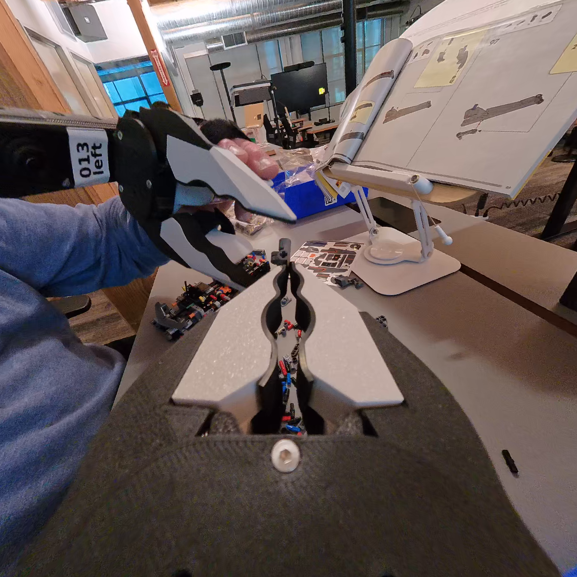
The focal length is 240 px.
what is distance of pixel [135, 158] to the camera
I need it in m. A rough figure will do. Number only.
0.18
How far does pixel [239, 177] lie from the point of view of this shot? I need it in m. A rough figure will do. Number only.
0.14
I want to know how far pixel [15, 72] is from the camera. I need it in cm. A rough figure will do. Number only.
56
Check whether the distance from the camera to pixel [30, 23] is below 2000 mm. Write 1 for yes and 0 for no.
0
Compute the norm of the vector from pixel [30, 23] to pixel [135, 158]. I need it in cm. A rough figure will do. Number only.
541
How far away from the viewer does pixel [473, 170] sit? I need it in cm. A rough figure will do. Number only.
27
